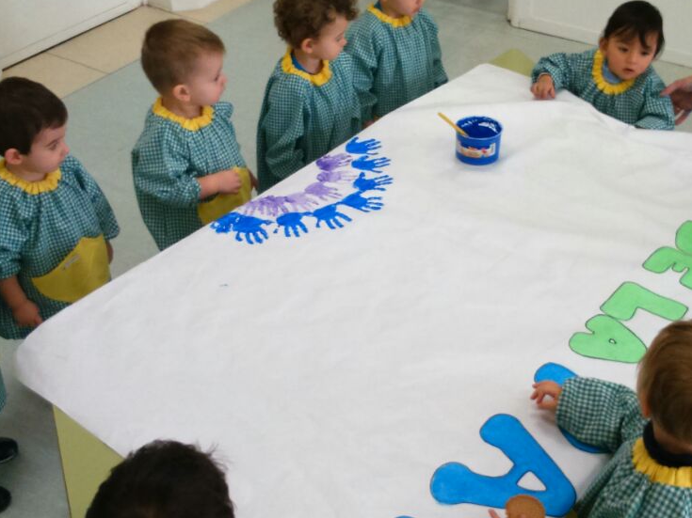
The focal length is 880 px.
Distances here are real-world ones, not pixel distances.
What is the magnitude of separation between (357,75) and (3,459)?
136cm

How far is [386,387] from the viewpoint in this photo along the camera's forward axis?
1485 mm

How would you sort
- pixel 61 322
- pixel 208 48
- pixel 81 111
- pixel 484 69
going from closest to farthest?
1. pixel 61 322
2. pixel 208 48
3. pixel 484 69
4. pixel 81 111

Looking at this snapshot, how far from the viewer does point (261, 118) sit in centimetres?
237

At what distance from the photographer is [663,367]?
3.93 feet

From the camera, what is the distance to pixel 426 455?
137 centimetres

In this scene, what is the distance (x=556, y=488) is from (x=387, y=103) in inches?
61.3

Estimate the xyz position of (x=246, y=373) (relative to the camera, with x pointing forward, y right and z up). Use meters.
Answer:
(1.52, -0.17, -0.20)

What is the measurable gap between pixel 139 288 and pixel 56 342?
7.5 inches

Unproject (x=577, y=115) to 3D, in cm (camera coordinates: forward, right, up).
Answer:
(220, 58, 36)

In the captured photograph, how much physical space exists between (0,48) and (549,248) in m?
2.94

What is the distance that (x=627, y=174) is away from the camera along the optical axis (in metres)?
2.00

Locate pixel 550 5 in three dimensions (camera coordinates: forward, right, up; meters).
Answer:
(4.02, 0.94, 1.16)

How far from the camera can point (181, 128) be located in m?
2.07

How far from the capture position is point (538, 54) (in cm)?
393

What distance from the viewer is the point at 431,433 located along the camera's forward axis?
1.41m

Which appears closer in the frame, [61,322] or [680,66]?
[61,322]

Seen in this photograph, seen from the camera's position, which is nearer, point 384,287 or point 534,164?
point 384,287

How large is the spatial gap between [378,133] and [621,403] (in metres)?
1.05

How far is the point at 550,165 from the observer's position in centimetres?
204

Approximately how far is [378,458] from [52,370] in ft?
1.97

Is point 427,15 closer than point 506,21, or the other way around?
point 427,15

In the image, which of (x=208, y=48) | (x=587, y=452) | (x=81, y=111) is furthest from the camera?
(x=81, y=111)
